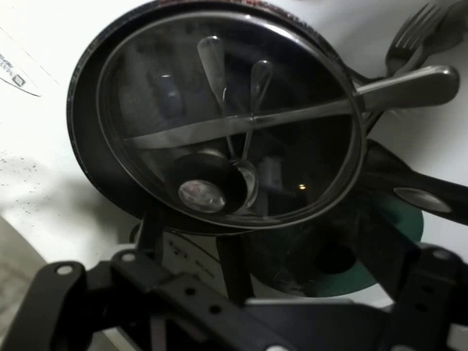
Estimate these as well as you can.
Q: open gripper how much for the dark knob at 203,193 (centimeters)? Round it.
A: 5 cm.
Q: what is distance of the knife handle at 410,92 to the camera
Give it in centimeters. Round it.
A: 20 cm.
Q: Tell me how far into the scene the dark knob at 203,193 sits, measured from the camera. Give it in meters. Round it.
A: 0.22 m.
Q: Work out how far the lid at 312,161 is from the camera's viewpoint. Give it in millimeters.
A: 252 mm.
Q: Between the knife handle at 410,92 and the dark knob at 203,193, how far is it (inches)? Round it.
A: 5 in.
